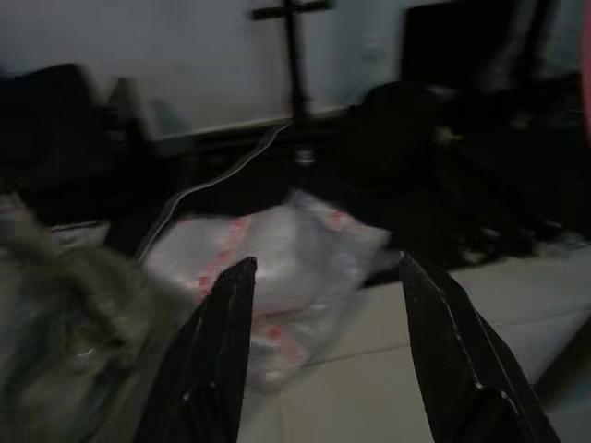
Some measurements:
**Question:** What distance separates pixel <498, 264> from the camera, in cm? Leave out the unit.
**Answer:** 101.7

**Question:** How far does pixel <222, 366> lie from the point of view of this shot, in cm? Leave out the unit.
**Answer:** 7.5

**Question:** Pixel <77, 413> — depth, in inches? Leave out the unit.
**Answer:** 22.2

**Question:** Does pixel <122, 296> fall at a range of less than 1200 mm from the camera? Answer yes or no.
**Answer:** yes

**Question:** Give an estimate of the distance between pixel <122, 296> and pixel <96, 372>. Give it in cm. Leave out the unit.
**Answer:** 14.1

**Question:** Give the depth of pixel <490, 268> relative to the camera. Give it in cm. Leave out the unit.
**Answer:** 101.2

